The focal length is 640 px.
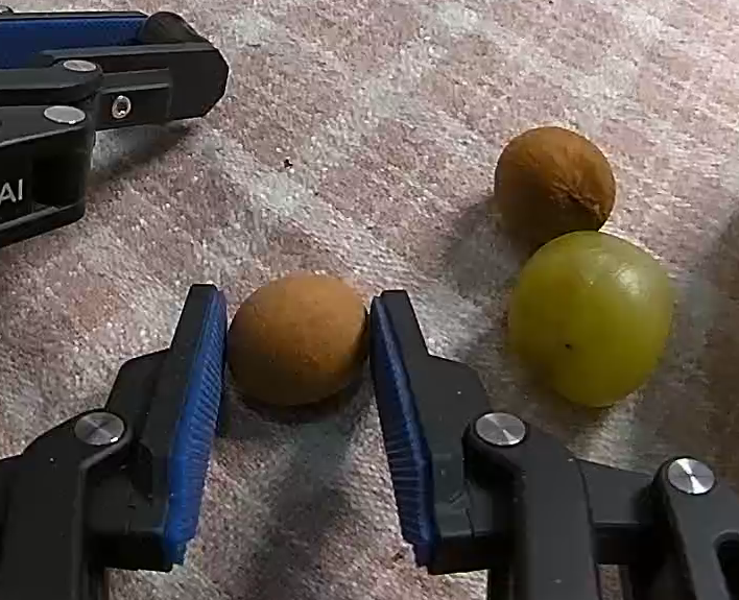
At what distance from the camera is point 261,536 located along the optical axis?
0.119 metres

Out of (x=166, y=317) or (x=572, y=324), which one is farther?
(x=166, y=317)

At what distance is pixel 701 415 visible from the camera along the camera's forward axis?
0.129 meters

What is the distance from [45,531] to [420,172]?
11.8 cm

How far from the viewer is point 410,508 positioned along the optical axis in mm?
82

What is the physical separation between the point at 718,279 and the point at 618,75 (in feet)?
0.213

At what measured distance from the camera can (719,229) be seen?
147 millimetres

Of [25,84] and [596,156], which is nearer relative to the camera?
[25,84]

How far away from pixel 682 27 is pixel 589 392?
0.127m

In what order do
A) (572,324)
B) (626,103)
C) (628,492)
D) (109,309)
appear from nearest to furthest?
(628,492) → (572,324) → (109,309) → (626,103)

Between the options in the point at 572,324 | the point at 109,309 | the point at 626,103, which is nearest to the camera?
the point at 572,324

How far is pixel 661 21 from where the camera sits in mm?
174

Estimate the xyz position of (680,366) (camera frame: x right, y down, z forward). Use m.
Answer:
(0.070, 0.018, 0.134)

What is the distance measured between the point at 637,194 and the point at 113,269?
0.129 meters

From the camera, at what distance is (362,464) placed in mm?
127

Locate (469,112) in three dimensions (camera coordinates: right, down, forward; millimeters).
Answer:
(26, -47, 160)

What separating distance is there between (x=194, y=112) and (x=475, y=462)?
4.29 inches

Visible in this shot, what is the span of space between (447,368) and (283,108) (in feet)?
0.305

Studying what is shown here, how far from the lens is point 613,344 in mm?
112

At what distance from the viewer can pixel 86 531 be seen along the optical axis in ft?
0.214

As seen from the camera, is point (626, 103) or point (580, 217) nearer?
point (580, 217)

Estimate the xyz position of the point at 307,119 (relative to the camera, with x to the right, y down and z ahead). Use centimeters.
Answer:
(-1.6, -4.6, 16.0)

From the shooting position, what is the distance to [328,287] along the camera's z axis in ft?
0.402
